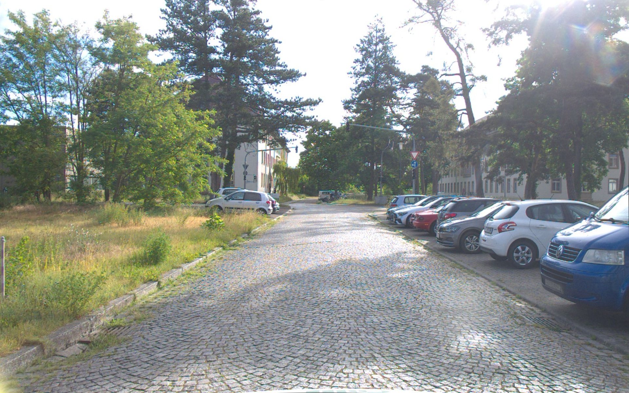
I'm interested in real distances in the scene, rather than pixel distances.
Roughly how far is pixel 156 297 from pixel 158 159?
20277 millimetres

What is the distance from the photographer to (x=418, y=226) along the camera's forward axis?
807 inches

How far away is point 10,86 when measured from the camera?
26.7 metres

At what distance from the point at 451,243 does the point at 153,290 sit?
9.09 meters

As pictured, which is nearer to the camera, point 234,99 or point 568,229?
point 568,229

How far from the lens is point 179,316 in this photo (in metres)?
6.89

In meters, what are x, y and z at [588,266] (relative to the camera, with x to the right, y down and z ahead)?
(3.40, 0.89, 6.69)

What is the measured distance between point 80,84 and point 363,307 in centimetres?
2308

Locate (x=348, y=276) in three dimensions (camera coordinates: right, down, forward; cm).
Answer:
(54, 146, 974)

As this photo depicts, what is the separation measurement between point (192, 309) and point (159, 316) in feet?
1.54

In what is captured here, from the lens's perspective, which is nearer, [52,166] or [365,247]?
[365,247]

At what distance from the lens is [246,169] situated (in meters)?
78.4

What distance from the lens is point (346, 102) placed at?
74.1 m

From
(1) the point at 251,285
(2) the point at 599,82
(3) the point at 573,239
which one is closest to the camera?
(3) the point at 573,239

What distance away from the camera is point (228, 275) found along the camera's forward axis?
997cm

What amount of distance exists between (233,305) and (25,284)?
2.72m

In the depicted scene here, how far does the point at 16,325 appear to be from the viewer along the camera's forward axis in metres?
5.63

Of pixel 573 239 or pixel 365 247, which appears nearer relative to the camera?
pixel 573 239

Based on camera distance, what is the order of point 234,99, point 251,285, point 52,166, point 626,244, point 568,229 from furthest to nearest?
point 234,99 > point 52,166 > point 251,285 > point 568,229 > point 626,244

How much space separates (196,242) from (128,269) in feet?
16.3

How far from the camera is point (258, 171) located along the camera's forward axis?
259 feet

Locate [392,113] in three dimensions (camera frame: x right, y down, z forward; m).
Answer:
(10.15, -10.54, 73.66)

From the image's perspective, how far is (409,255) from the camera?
1365 cm
